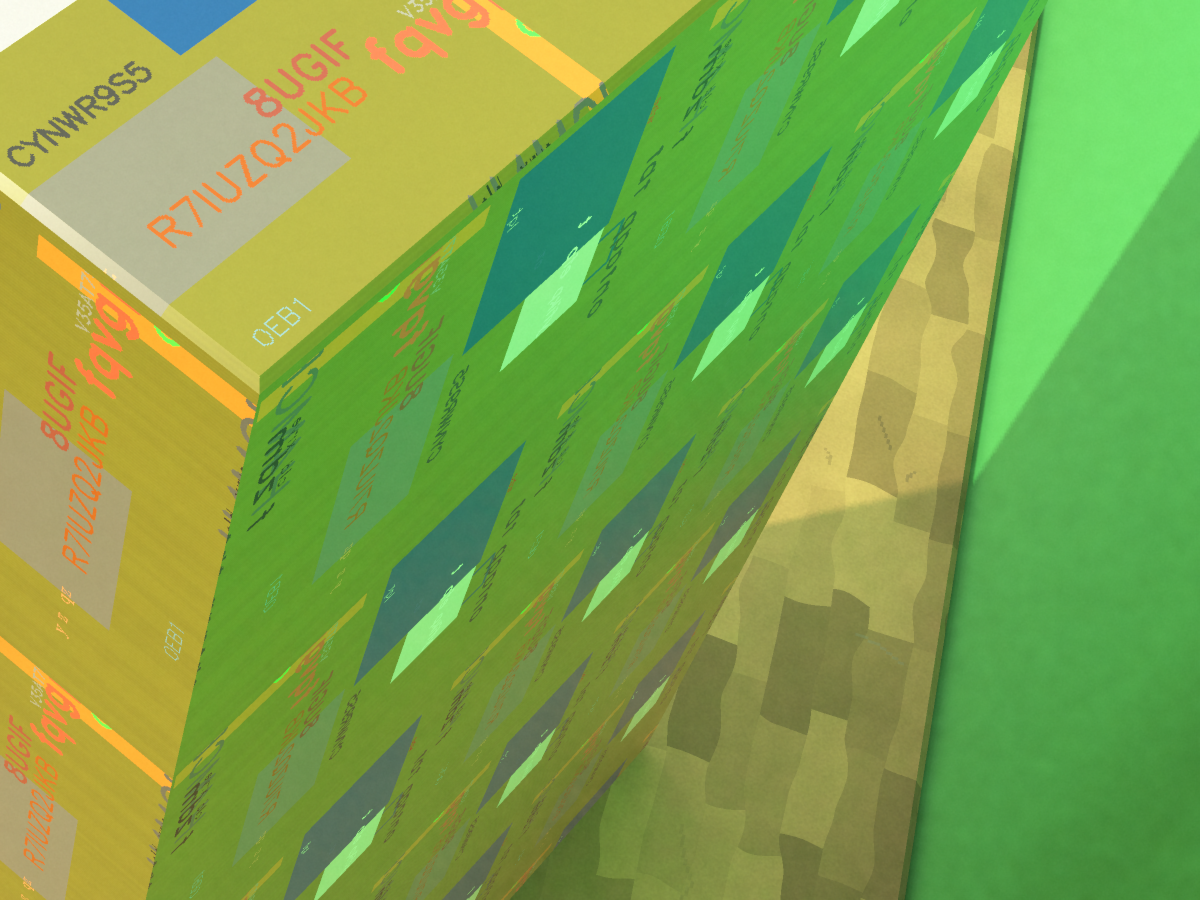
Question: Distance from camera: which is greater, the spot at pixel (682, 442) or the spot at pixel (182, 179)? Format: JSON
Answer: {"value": "spot at pixel (682, 442)"}

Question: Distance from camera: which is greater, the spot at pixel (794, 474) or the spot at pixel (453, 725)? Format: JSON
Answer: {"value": "spot at pixel (794, 474)"}

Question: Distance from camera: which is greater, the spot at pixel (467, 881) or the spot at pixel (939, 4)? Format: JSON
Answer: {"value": "spot at pixel (467, 881)"}

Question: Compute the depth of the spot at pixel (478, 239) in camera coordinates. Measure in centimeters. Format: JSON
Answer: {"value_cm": 21.2}

